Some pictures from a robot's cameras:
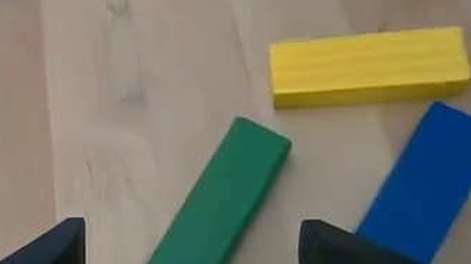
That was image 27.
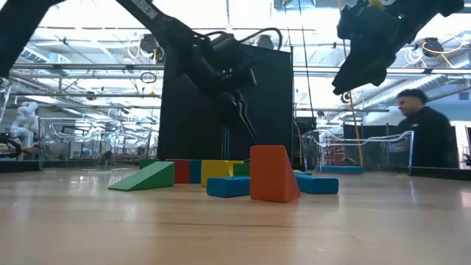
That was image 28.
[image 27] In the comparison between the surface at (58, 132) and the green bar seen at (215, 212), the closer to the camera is the green bar seen at (215, 212).
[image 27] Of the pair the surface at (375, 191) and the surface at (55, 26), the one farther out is the surface at (55, 26).
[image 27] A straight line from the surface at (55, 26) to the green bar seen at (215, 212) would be 13 cm long.
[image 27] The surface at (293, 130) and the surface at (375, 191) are 4 cm apart.
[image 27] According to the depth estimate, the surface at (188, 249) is 17 cm from the camera.
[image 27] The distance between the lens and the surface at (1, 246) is 18 cm.
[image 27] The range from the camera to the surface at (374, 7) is 21 cm.
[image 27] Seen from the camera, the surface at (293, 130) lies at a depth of 20 cm.
